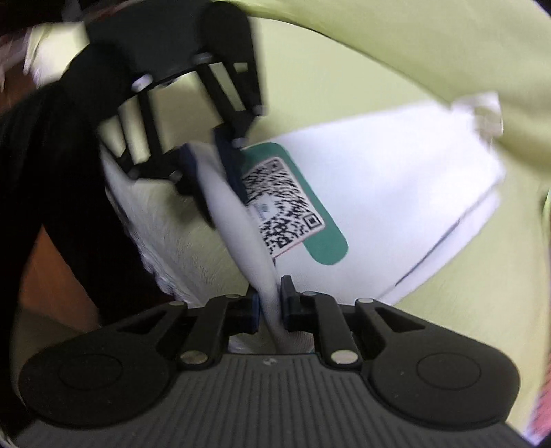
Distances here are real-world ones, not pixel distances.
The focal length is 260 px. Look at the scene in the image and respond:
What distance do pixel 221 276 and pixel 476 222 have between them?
278 millimetres

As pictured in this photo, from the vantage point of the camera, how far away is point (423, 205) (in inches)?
8.30

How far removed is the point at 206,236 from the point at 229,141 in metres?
0.079

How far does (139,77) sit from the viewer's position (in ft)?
0.426

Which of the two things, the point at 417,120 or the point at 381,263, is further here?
the point at 417,120

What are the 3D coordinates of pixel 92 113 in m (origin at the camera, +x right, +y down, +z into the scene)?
(-0.121, -0.076, 0.121)

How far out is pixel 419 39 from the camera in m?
0.357

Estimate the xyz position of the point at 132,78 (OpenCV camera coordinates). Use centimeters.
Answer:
(-9.6, -10.1, 12.7)

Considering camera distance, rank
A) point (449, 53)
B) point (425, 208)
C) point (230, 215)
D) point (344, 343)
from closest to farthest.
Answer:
1. point (344, 343)
2. point (230, 215)
3. point (425, 208)
4. point (449, 53)

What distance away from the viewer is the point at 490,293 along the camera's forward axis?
0.194 m

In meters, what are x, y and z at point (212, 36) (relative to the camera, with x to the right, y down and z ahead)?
(-0.047, -0.141, 0.142)

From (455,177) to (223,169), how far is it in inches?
9.67

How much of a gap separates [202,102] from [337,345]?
30.6 centimetres

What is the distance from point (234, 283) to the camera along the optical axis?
189 millimetres

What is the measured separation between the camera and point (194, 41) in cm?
13.7

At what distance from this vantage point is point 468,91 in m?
0.358

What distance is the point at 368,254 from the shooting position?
0.620 ft

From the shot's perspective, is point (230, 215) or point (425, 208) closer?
point (230, 215)

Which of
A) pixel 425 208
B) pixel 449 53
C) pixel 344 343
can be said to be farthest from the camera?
pixel 449 53

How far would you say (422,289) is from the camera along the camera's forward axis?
0.185 meters

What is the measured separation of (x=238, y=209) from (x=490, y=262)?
27.8 centimetres

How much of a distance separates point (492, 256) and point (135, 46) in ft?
1.286

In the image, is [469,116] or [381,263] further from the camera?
[469,116]
